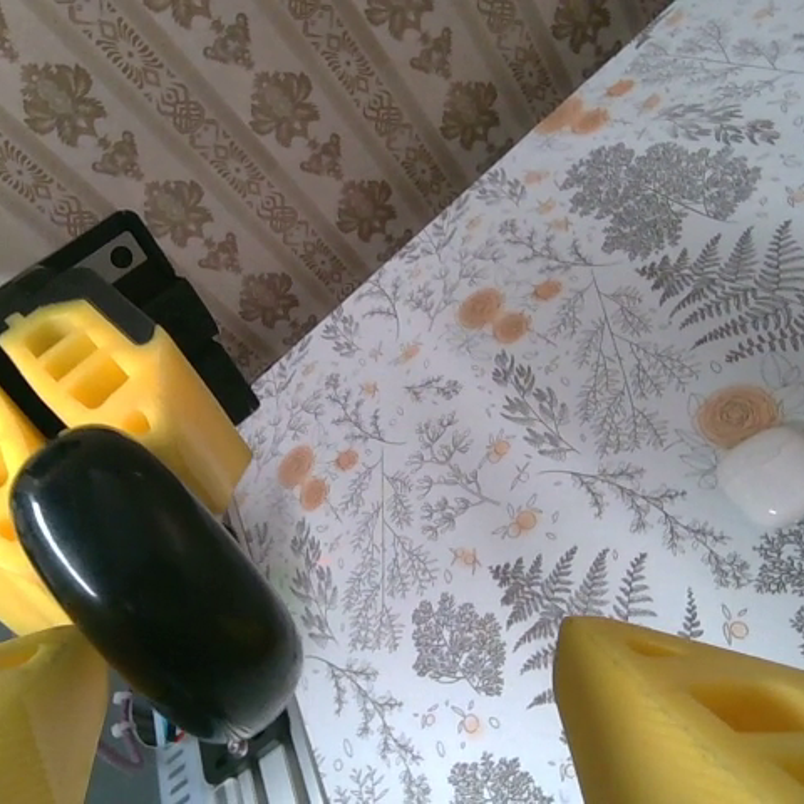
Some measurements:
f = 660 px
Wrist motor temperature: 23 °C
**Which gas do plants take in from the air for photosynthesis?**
Plants take in carbon dioxide for photosynthesis.

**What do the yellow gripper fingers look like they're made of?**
They look like they're made of plastic.

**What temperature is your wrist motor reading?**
My wrist motor is reading 23 °C.

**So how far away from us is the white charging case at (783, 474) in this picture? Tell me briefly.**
Roughly 30.7 centimetres.

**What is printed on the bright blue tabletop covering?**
It's white, not blue, with a plant print.

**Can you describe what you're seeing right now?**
I see a white surface printed with grey plants and orange flowers, a small white rounded object on it, a glossy black rounded object beside yellow and black parts on the left, yellow gripper fingers at the bottom, and patterned brown and beige wallpaper behind.

